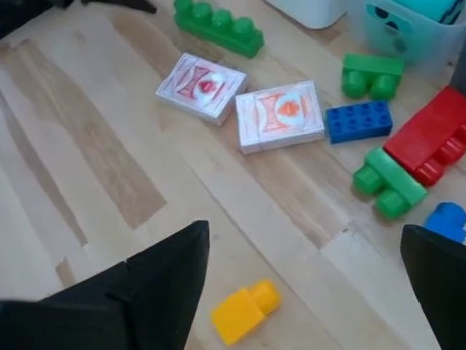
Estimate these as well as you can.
The remaining forward travel before the fingers are even with the blue brick @ (358, 121) is 24.5 cm.
Measured from the fingertips, the green brick @ (382, 179) is 21.9 cm away.
To bring the tool in line with the blue brick @ (358, 121), nudge it right.
